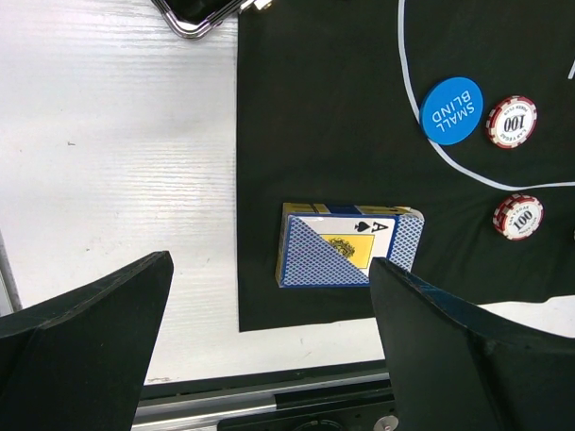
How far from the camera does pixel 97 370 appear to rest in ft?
0.302

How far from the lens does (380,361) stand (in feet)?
1.264

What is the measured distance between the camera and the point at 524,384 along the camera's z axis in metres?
0.055

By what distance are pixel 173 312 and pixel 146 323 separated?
19.8 centimetres

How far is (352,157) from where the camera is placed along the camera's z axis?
0.286m

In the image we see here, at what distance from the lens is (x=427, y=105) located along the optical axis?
27.7 cm

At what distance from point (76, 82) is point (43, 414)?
21.6 cm

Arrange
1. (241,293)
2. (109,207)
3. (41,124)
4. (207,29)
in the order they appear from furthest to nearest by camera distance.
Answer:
(241,293)
(109,207)
(41,124)
(207,29)

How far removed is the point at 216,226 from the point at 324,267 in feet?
0.297

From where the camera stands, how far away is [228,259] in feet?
0.984

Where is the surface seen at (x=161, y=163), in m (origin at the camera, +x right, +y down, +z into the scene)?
(-0.088, -0.036, 0.259)

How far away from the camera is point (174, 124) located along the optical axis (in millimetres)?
251

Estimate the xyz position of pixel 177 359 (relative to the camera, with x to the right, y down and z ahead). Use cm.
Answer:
(-10.0, 13.1, 33.1)

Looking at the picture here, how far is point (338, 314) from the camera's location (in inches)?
13.62

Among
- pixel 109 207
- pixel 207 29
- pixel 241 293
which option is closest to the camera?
pixel 207 29

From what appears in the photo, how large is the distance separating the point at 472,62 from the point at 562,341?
0.264 meters

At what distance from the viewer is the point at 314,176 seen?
28.6 centimetres

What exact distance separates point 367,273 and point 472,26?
0.198m

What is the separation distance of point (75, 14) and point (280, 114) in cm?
13.7

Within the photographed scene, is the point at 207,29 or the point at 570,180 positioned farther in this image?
the point at 570,180

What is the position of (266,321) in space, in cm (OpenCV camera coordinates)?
(-1.9, 9.5, 33.2)

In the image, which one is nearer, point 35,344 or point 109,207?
point 35,344

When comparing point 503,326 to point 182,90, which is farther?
point 182,90
